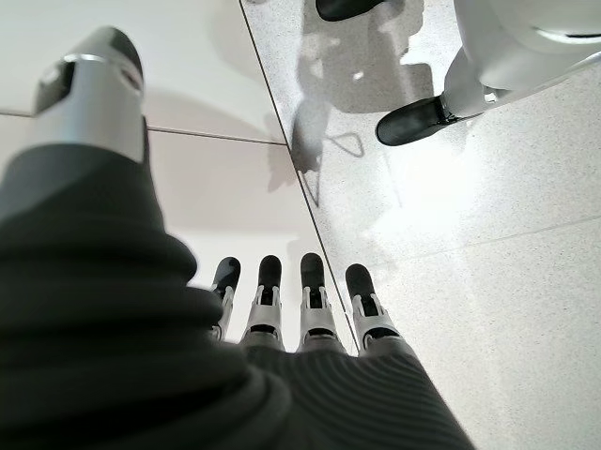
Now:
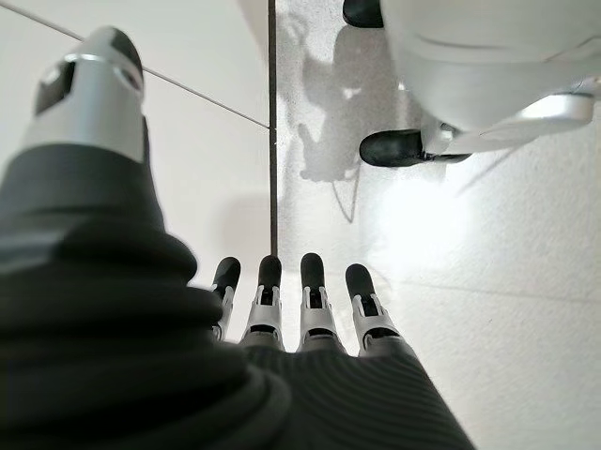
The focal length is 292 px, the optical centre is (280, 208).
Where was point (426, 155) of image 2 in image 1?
[451, 119]
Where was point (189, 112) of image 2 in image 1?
[232, 159]
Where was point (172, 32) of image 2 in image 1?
[198, 92]
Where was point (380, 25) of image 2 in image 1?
[359, 12]
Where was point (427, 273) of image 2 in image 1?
[484, 230]
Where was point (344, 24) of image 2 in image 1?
[322, 22]
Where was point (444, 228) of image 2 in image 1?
[486, 182]
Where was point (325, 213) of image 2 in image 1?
[362, 205]
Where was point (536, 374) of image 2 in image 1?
out of view
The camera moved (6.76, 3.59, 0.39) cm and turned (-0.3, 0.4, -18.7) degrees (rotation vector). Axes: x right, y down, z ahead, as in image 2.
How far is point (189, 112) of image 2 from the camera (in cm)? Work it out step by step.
Same point in image 1: (232, 159)
Lens distortion: small
Corrected for the turn = (232, 159) rotated by (0.3, -0.4, 18.7) degrees = (248, 144)
Disparity in x = 248 - 189 = 59 px
Pixels from centre = 248 - 280 = -32 px
Depth = (focal length · move right - pixels from centre · move ahead) / disparity = (292 · 6.76 - (-32) · 0.39) / 59 = (1973.92 - (-12.48)) / 59 = 1986.4 / 59 = 33.7 cm
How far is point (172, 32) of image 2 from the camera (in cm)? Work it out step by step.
Same point in image 1: (198, 92)
Lens distortion: small
Corrected for the turn = (198, 92) rotated by (0.3, -0.4, 18.7) degrees = (238, 69)
Disparity in x = 238 - 172 = 66 px
Pixels from centre = 238 - 280 = -42 px
Depth = (focal length · move right - pixels from centre · move ahead) / disparity = (292 · 6.76 - (-42) · 0.39) / 66 = (1973.92 - (-16.38)) / 66 = 1990.3 / 66 = 30.2 cm
